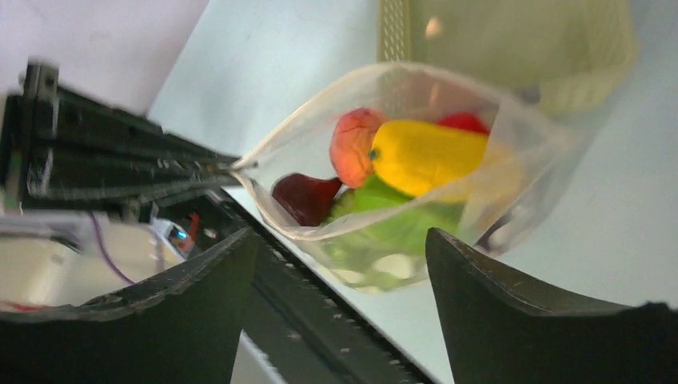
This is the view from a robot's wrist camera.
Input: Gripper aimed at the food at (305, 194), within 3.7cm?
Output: No
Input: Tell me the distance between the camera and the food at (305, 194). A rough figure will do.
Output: 28cm
